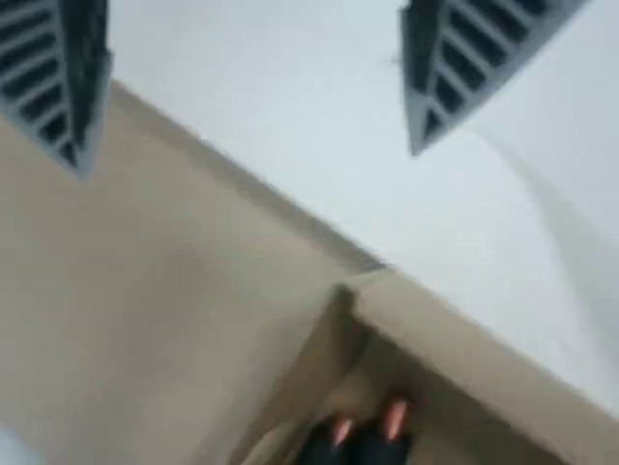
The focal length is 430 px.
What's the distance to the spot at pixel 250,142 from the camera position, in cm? Roughly 28.3cm.
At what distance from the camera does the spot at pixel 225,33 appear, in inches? Roughly 11.6in.
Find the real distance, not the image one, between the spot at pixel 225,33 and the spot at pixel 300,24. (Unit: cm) Roughly 5.1cm.
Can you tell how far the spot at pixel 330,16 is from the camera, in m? Roughly 0.306m.
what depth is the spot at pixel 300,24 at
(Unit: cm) Roughly 30.2cm.
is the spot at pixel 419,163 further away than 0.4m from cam No.
